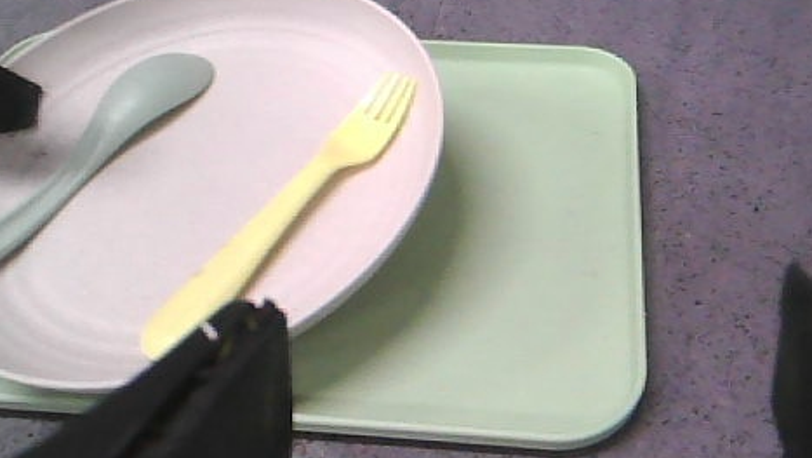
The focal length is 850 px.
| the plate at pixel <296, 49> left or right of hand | left |
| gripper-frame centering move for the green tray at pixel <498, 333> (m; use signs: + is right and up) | [-0.009, -0.134] |
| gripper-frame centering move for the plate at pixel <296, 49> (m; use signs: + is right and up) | [-0.121, -0.056] |
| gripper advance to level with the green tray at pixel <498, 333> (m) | 0.200 |
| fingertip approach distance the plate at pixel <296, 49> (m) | 0.349 |
